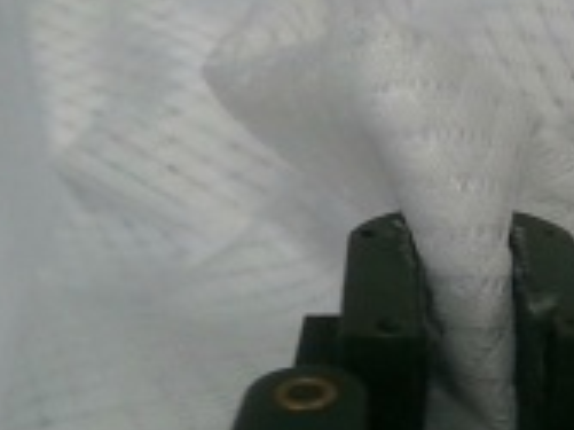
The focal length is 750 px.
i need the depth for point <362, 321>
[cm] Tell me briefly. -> The image puts point <362, 321> at a depth of 7.9 centimeters.
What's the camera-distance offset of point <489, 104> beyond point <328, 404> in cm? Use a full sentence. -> How much farther point <489, 104> is than point <328, 404> from the camera: 6.2 centimeters.
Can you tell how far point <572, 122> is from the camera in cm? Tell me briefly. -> Along the camera's viewing axis, point <572, 122> is 14.6 centimeters out.
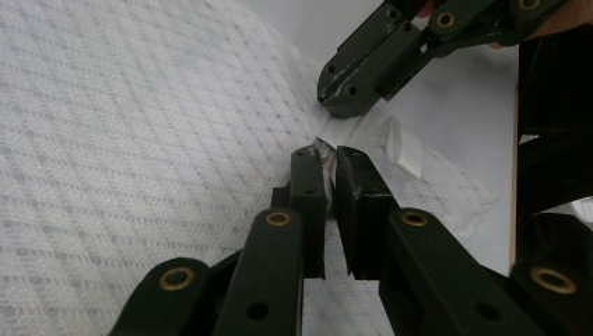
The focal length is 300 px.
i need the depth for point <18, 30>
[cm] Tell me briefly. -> The image puts point <18, 30> at a depth of 9.2 centimeters.
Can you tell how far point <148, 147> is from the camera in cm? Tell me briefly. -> Along the camera's viewing axis, point <148, 147> is 9.6 centimeters out.
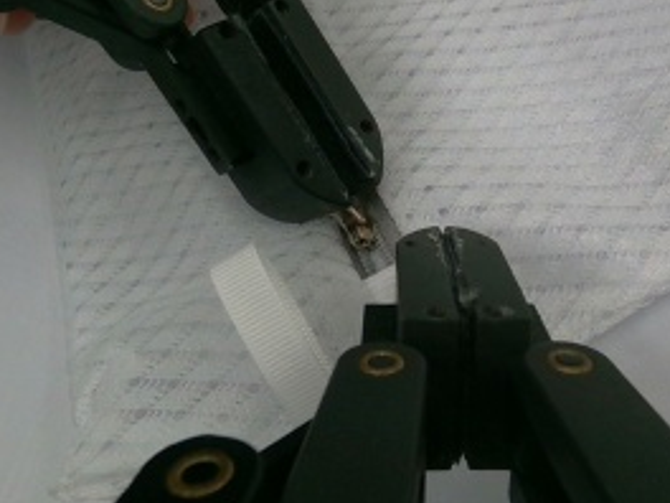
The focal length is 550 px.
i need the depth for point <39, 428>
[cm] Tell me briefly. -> The image puts point <39, 428> at a depth of 13.6 centimeters.
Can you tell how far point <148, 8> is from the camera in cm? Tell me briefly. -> Along the camera's viewing axis, point <148, 8> is 9.7 centimeters out.
